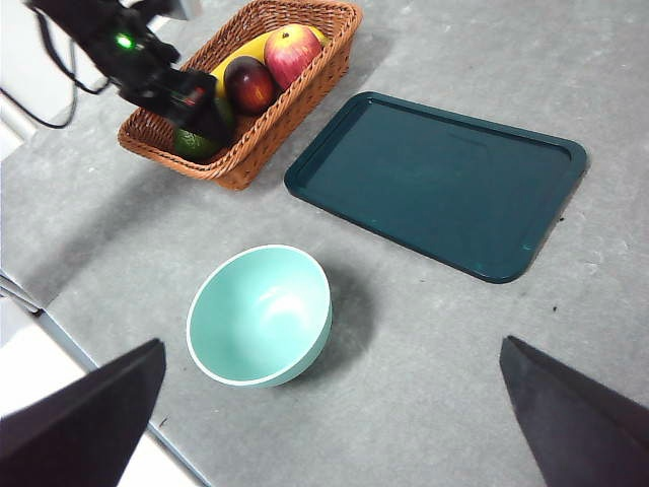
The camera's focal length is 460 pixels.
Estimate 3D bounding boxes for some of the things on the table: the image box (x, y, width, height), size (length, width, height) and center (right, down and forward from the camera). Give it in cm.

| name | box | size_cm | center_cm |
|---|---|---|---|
| mint green bowl | [187, 245, 145, 143] | [11.7, 11.1, 6.0] | [-4.4, 6.7, 38.0] |

